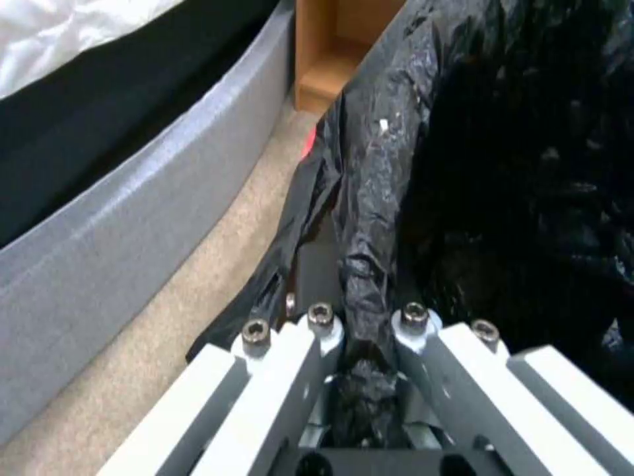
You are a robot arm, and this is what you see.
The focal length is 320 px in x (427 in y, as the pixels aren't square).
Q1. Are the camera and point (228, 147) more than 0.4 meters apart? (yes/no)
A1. Yes.

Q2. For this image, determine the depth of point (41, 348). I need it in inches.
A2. 16.7

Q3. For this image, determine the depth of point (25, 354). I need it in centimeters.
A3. 40.9

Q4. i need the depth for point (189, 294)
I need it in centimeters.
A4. 58.3

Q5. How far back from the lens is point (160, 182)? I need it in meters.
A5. 0.505

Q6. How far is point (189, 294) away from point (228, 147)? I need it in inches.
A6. 8.9

